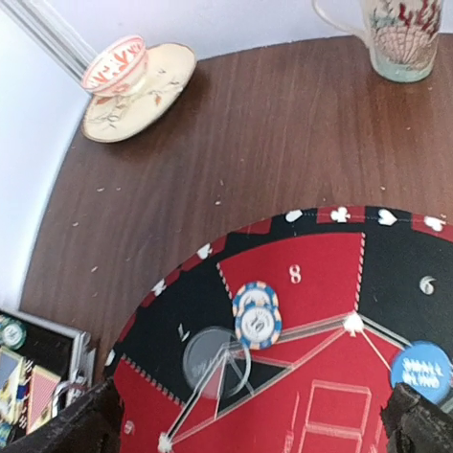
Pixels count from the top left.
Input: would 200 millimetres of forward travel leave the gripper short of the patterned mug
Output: yep
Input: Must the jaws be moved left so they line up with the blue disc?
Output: nope
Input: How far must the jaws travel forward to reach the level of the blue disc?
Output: Approximately 85 millimetres.
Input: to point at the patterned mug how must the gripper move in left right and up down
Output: Needs 145 millimetres to the right and 161 millimetres up to point at the patterned mug.
